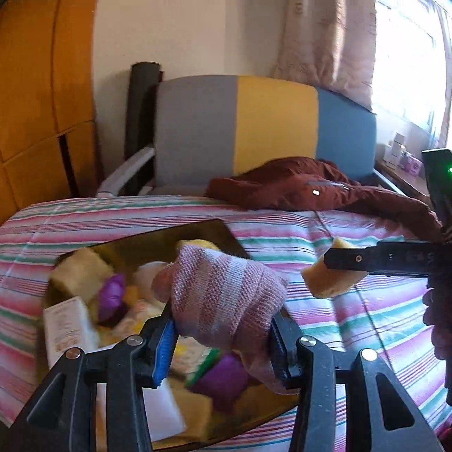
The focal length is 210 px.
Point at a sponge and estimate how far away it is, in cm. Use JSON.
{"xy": [330, 283], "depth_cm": 18.6}
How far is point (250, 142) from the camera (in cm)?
86.8
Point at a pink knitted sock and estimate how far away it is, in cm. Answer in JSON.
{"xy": [225, 296], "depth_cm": 9.1}
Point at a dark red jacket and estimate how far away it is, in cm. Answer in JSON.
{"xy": [312, 190], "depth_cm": 42.6}
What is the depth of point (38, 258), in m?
0.32
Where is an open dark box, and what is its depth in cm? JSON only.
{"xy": [204, 231], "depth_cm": 33.1}
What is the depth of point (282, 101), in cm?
77.9
